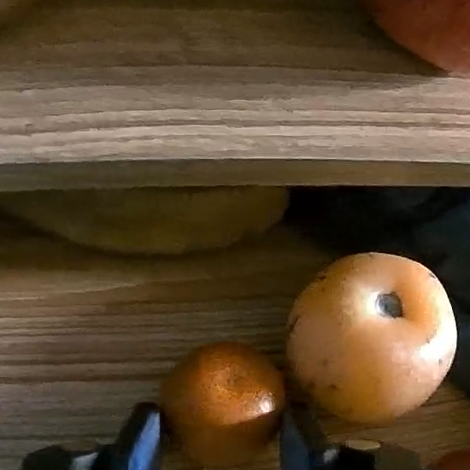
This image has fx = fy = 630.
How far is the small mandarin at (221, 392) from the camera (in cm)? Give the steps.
Physical size ≈ 3.1 cm
Endpoints: (201, 346), (250, 458)
Size in the image = √((250 − 201)² + (458 − 346)²) = 122 px
Distance = focal length × physical size / size in the image = 630 × 3.1 / 122 = 16.0 cm
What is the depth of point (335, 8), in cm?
16.5
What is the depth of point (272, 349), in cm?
19.1
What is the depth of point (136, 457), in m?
0.113
